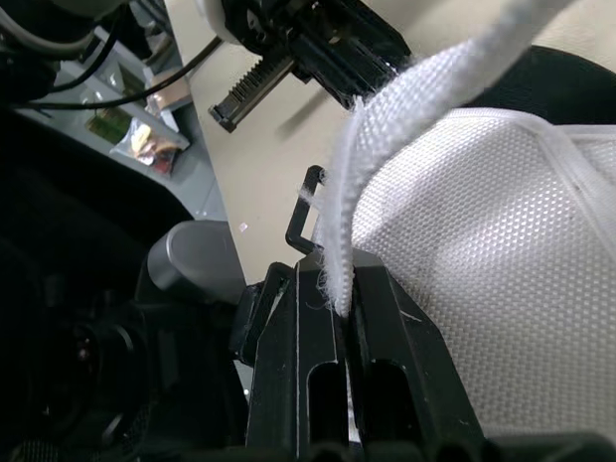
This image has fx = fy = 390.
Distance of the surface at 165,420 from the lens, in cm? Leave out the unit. 30.7
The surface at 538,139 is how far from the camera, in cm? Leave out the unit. 10.4
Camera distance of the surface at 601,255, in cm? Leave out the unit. 8.8
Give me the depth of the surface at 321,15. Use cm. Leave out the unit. 15.0
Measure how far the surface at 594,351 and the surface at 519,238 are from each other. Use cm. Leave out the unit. 2.8
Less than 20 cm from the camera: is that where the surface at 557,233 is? yes
